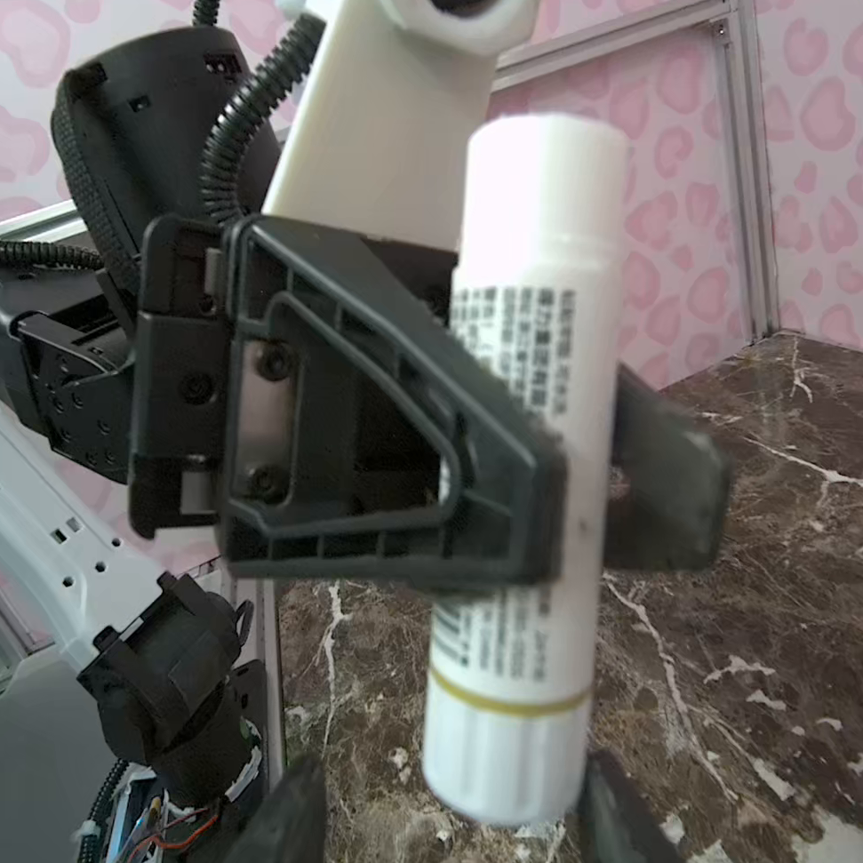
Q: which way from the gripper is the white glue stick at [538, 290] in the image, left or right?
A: right
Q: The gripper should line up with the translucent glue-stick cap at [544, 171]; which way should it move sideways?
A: right
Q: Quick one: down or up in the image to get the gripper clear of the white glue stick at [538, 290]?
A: down
